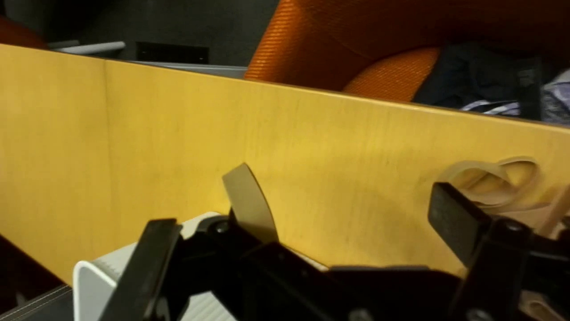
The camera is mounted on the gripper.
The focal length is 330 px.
1. How far back from the lens is the surface at (148, 53)?
(a) 1473 mm (b) 2224 mm
a
2. How far back from the lens is the surface at (80, 241)?
(a) 599 mm (b) 2457 mm (c) 1213 mm
a
3. How far back from the lens is the surface at (70, 246)?
(a) 622 mm (b) 325 mm (c) 1190 mm
a
4. How far back from the lens is the surface at (418, 194)?
(a) 282 mm (b) 596 mm (c) 1258 mm
a
5. How far back from the lens is the surface at (64, 234)?
(a) 324 mm (b) 623 mm
b
6. How far back from the lens is the surface at (43, 118)?
(a) 329 mm (b) 575 mm
b
7. The surface at (403, 30) is how far from the camera?
(a) 488 mm (b) 792 mm (c) 2091 mm (d) 1287 mm
a
